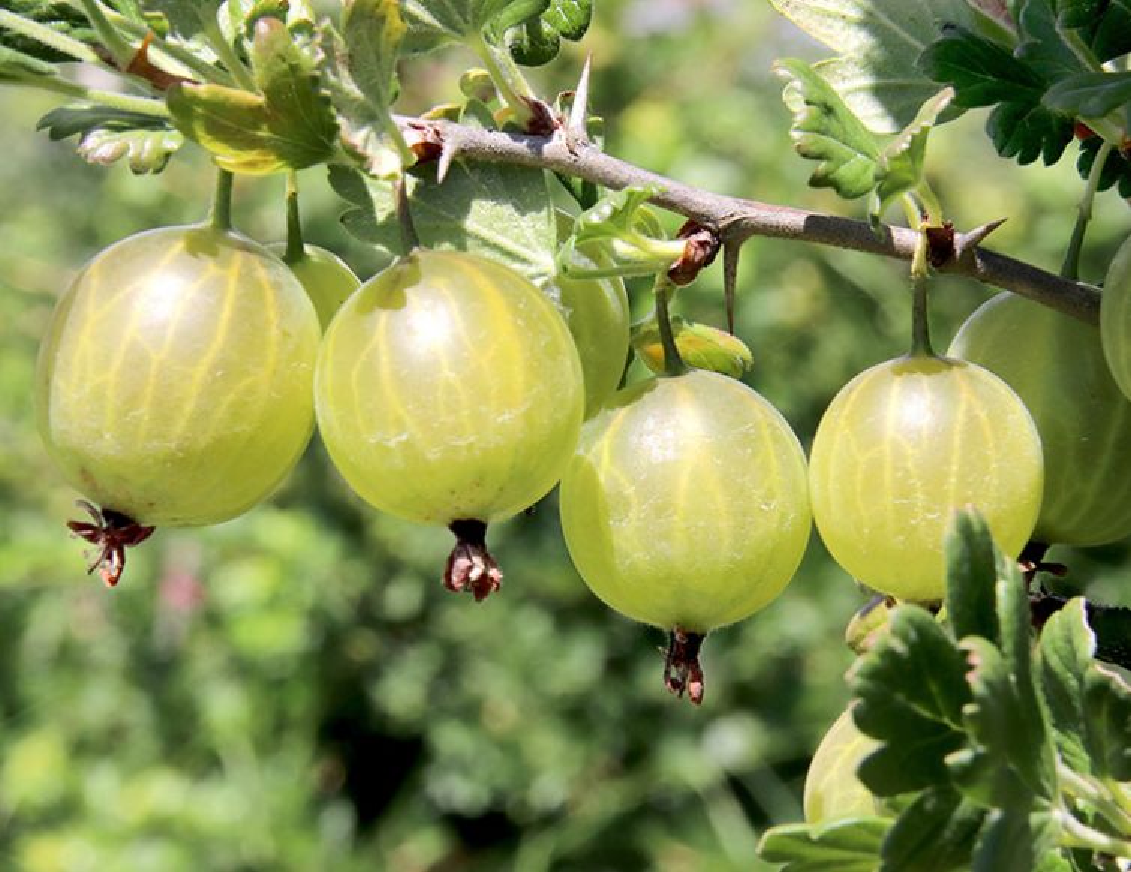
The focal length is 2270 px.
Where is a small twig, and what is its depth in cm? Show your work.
Location: (764, 215)
Opposite edges: (399, 119), (1094, 298)
Apparent size = √((1094 - 399)² + (298 - 119)²) = 718 px
Physical size ≈ 5.2 cm
Distance from the camera = focal length × physical size / apparent size = 2270 × 5.2 / 718 = 16.4 cm
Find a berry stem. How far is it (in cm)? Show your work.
Location: (1083, 213)
Opposite edges: (1065, 277), (1104, 140)
Apparent size = √((1104 - 1065)² + (277 - 140)²) = 142 px
Physical size ≈ 1.1 cm
Distance from the camera = focal length × physical size / apparent size = 2270 × 1.1 / 142 = 17.6 cm
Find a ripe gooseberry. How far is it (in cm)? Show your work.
Location: (177, 381)
Opposite edges: (105, 579), (234, 234)
Apparent size = √((234 - 105)² + (579 - 234)²) = 368 px
Physical size ≈ 2.5 cm
Distance from the camera = focal length × physical size / apparent size = 2270 × 2.5 / 368 = 15.4 cm
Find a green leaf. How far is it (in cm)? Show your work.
Location: (462, 212)
Opposite edges: (336, 191), (555, 229)
Apparent size = √((555 - 336)² + (229 - 191)²) = 222 px
Physical size ≈ 1.7 cm
Distance from the camera = focal length × physical size / apparent size = 2270 × 1.7 / 222 = 17.4 cm
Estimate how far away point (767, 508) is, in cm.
15.9
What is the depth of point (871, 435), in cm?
15.6
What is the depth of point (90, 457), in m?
0.15
